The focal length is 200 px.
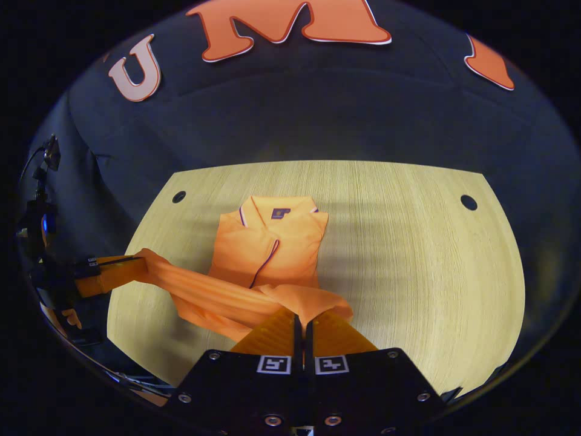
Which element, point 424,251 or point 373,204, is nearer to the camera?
point 424,251

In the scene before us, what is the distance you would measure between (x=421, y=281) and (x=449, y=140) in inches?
15.38

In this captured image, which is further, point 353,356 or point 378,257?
point 378,257

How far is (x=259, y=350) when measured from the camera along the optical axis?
3.01 inches

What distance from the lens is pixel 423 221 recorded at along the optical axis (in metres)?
0.35

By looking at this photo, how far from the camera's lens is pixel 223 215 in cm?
45.9

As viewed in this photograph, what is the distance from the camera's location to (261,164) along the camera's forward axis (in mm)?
582

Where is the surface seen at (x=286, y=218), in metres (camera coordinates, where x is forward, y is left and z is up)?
(0.414, 0.008, -0.002)

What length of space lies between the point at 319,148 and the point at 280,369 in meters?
0.52

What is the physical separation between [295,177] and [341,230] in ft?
0.71

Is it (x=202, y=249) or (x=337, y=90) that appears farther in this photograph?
(x=202, y=249)

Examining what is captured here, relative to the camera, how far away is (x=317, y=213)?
16.30 inches

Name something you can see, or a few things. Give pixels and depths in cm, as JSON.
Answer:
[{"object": "shirt", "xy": [268, 248], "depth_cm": 37.8}]

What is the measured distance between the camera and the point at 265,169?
1.830ft

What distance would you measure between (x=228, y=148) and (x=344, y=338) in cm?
58.5

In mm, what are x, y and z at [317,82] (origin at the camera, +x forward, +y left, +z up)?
(296, -49, 309)

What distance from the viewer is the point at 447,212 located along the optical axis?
34.7 cm

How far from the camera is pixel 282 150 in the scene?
0.52 metres
